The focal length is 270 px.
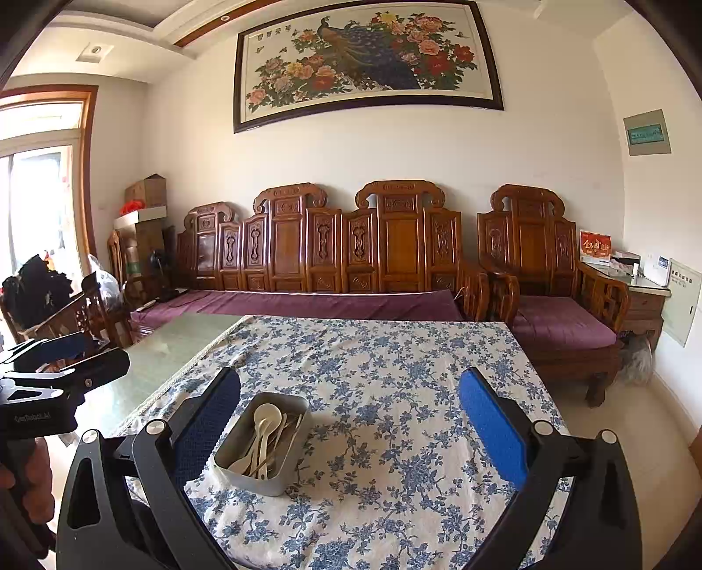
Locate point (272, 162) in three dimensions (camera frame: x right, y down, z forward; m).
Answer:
(-0.514, -0.896, 1.598)

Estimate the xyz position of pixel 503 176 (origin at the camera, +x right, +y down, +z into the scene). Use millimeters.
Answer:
(918, -715, 1304)

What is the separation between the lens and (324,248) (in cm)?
160.7

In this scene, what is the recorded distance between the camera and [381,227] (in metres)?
1.51

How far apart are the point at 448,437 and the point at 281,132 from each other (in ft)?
6.05

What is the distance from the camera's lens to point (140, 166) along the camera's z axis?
182.7cm

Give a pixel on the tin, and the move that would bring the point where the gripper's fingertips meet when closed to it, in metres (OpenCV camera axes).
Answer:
[246,478], offset (-0.156, 0.238, 0.187)

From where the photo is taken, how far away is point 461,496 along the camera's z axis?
0.31 m

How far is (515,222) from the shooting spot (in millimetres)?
1316

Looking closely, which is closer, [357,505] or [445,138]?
[357,505]

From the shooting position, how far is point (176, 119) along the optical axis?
1.61 metres

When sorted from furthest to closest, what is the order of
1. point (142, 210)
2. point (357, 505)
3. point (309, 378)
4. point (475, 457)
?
1. point (142, 210)
2. point (309, 378)
3. point (475, 457)
4. point (357, 505)

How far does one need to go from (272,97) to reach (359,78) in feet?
1.98

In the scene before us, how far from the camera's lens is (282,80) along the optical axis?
1.36 m

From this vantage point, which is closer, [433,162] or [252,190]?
[433,162]

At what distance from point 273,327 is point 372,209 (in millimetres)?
935

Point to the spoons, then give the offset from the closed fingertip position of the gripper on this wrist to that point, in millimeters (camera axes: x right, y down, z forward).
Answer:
(266, 417), offset (-163, 198, 340)

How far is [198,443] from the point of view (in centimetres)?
7.4

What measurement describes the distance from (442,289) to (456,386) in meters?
0.98
